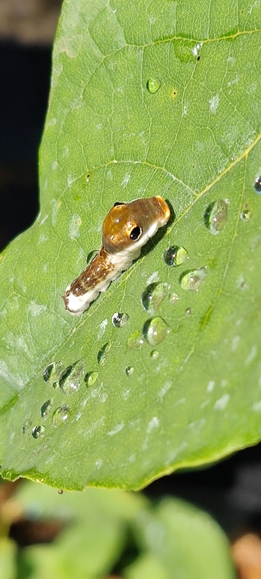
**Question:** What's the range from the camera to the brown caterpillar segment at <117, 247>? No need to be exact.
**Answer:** 4 in

